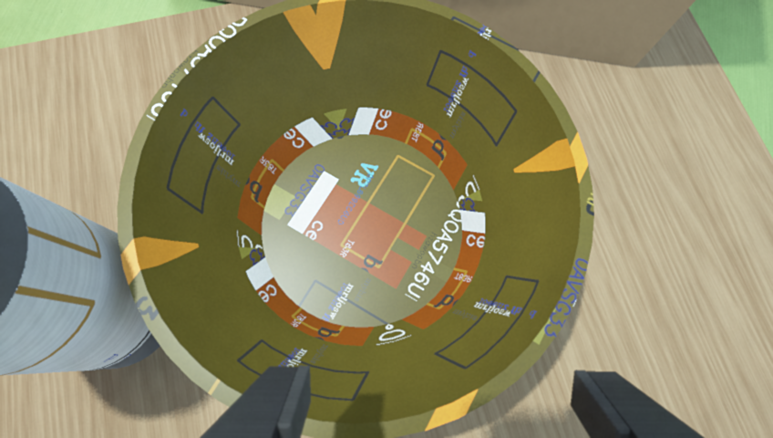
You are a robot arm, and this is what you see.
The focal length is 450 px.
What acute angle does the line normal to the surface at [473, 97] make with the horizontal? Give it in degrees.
29 deg
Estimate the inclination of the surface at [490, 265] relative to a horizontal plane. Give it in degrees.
57 deg
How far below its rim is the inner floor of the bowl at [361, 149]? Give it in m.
0.047 m
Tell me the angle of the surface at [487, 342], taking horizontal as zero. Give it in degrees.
62 deg
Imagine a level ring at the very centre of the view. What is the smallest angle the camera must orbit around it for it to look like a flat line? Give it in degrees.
73 deg
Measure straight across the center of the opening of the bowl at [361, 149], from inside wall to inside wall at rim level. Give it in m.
0.134 m
